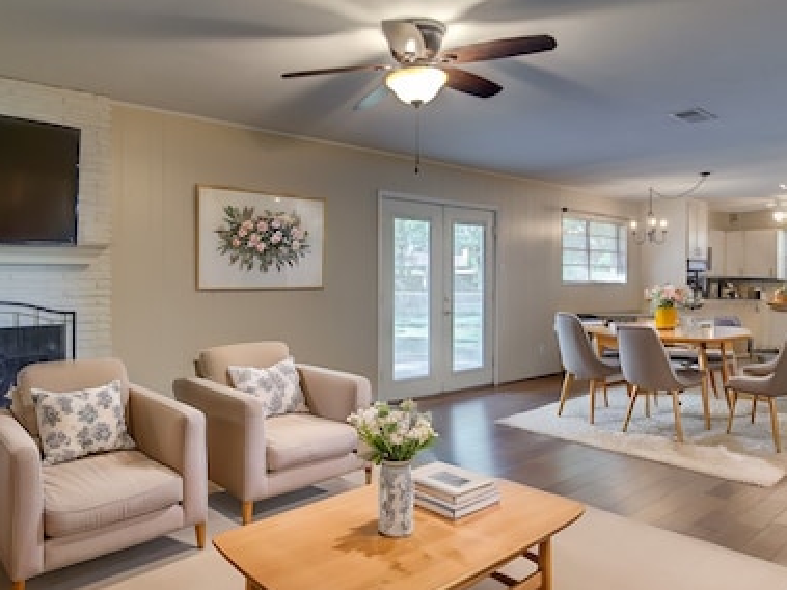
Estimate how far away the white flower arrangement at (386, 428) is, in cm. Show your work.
Edges: (347, 422), (432, 422)
Physical size ≈ 30.4 cm
Size in pixels = 432 − 347 = 85 px
Focal length ≈ 600 px
Distance from the camera = focal length × physical size / size in pixels = 600 × 30.4 / 85 = 214.6 cm
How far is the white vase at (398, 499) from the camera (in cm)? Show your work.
Edges: (395, 461), (396, 538)
Physical size ≈ 26.7 cm
Size in pixels = √((396 − 395)² + (538 − 461)²) = 77 px
Distance from the camera = focal length × physical size / size in pixels = 600 × 26.7 / 77 = 208.1 cm
